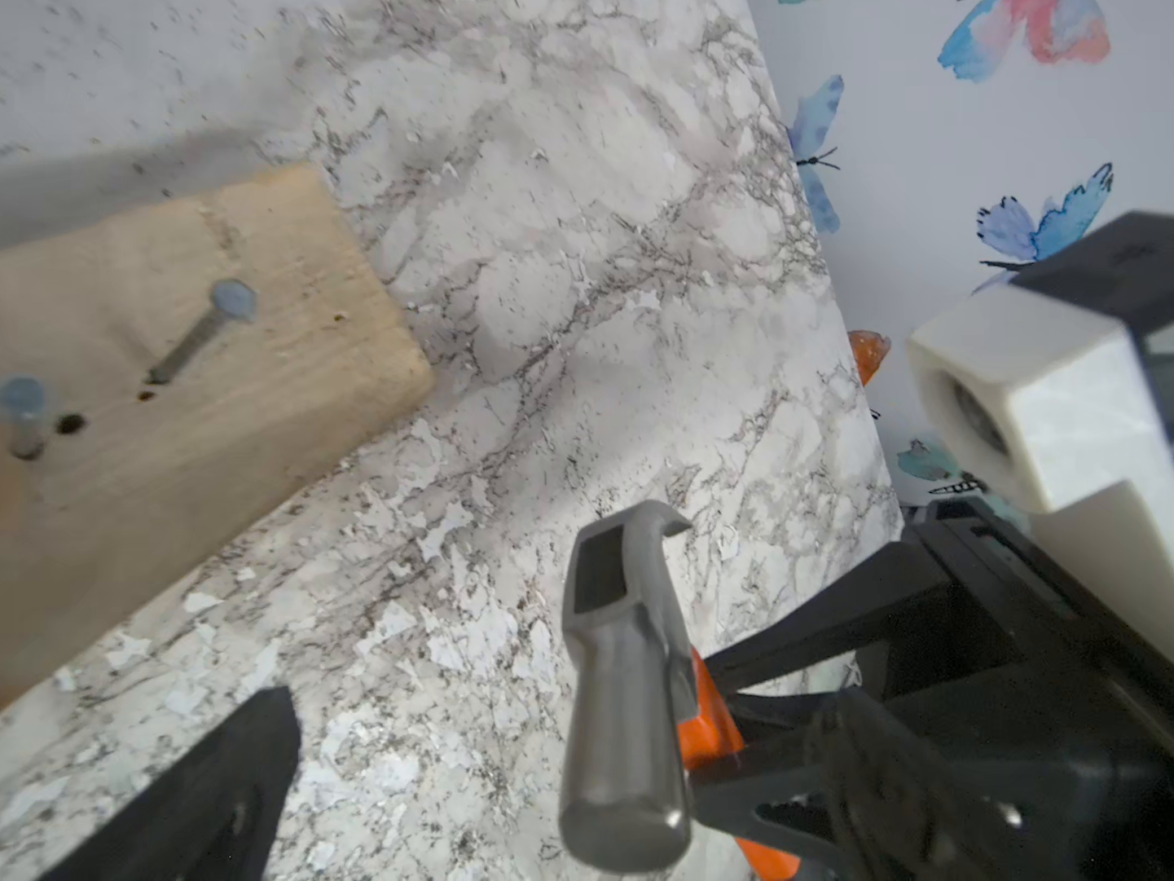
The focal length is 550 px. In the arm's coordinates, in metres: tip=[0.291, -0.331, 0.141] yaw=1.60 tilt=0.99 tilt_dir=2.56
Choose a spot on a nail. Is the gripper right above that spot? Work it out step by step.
Nail: at (21, 394)
Going straight down, the gripper lands at: (548, 712)
Gap right in the picture ≈ -0.081 m
Gap up in the picture ≈ 0.057 m
Picture right, in the arm's axes = (cos(yaw), sin(yaw)) = (cos(1.60), sin(1.60)) = (-0.029, 1.000)
Picture up, in the arm's axes = (-sin(yaw), cos(yaw)) = (-1.000, -0.029)
Move = gap right × picture right + gap up × picture up = -0.081 × (-0.029, 1.000) + 0.057 × (-1.000, -0.029) = (-0.055, -0.083) m
Target = tip + move = (0.291, -0.331) + (-0.055, -0.083) = (0.236, -0.414) m
Length of the move = √((-0.055)² + (-0.083)²) = 0.100 m
Lined up (within 0.02 m)? 0.100 ≥ 0.02, so no
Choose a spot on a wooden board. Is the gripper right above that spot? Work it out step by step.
Wooden board: at (5, 557)
Going straight down, the gripper lands at: (548, 712)
Gap right in the picture ≈ -0.077 m
Gap up in the picture ≈ 0.025 m
Picture right, in the arm's axes = (cos(yaw), sin(yaw)) = (cos(1.60), sin(1.60)) = (-0.029, 1.000)
Picture up, in the arm's axes = (-sin(yaw), cos(yaw)) = (-1.000, -0.029)
Move = gap right × picture right + gap up × picture up = -0.077 × (-0.029, 1.000) + 0.025 × (-1.000, -0.029) = (-0.023, -0.078) m
Target = tip + move = (0.291, -0.331) + (-0.023, -0.078) = (0.268, -0.409) m
Length of the move = √((-0.023)² + (-0.078)²) = 0.081 m
Lined up (within 0.02 m)? 0.081 ≥ 0.02, so no
